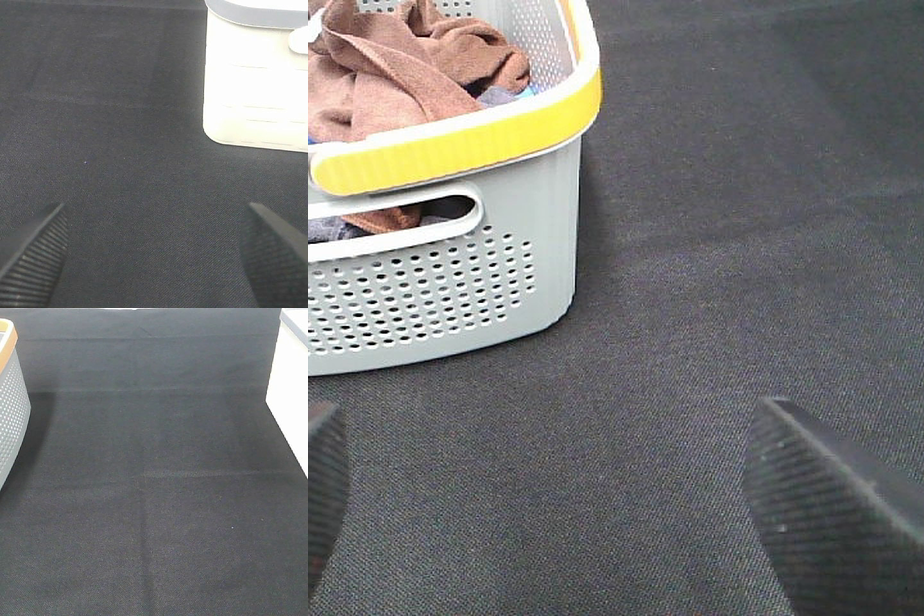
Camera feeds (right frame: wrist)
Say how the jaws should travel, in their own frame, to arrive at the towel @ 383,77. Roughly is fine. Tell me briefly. Looks like 0.10 m left, 0.05 m up and 0.34 m forward.
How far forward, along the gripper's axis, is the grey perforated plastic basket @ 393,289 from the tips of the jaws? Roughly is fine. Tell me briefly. Close to 0.22 m.
